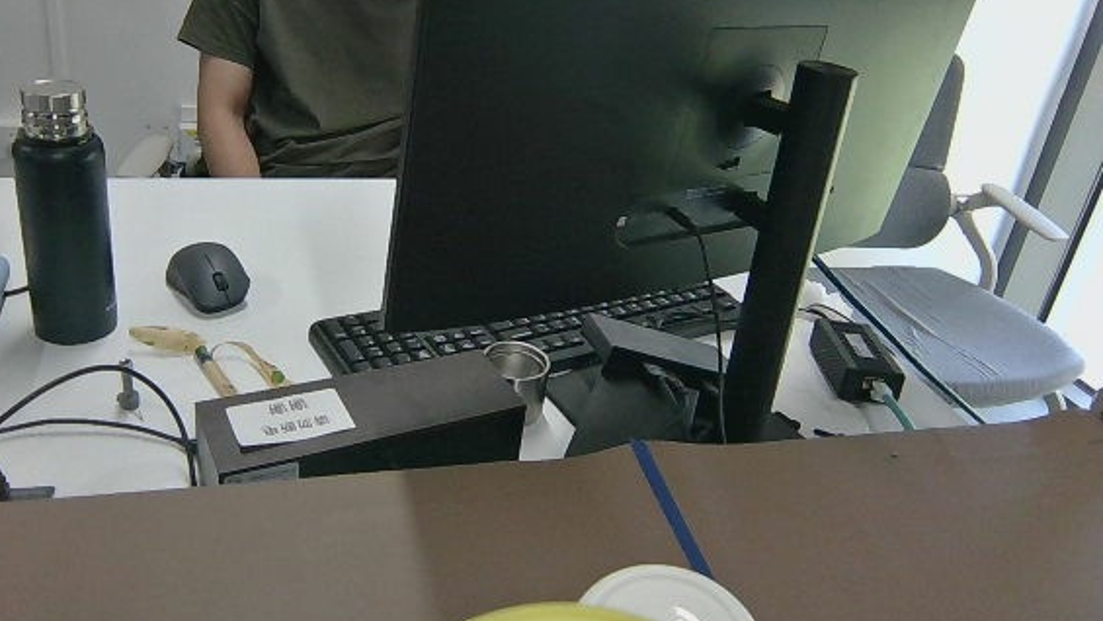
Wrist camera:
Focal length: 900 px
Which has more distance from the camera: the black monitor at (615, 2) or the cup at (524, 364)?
The cup is more distant.
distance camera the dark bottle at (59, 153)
The camera is 73.0 centimetres from the dark bottle at (59, 153).
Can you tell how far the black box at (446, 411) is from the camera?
I'd say 65.7 centimetres.
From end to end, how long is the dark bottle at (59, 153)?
23.0 centimetres, roughly.
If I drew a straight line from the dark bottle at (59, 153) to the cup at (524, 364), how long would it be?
Estimated: 41.9 centimetres.
